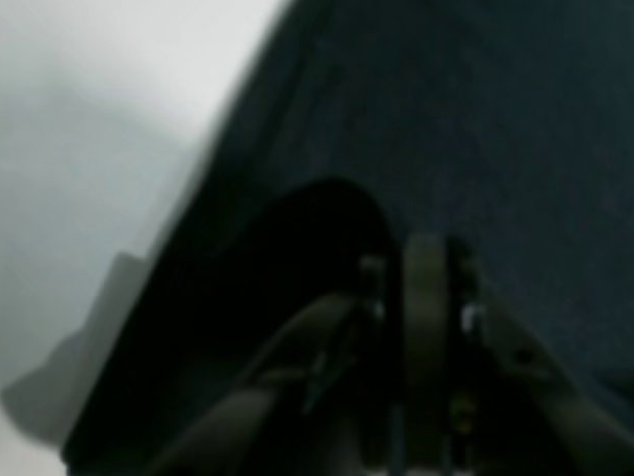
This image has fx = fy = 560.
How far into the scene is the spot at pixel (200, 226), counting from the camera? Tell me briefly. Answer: Somewhere near 17.6cm.
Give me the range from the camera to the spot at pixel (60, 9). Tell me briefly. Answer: Somewhere near 17.9cm.
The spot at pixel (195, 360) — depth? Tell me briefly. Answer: Close to 15.8cm.
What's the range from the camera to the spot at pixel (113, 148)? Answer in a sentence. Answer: It's 17.6cm away.
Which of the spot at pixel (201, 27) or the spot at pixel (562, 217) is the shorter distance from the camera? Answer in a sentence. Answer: The spot at pixel (201, 27) is nearer the lens.
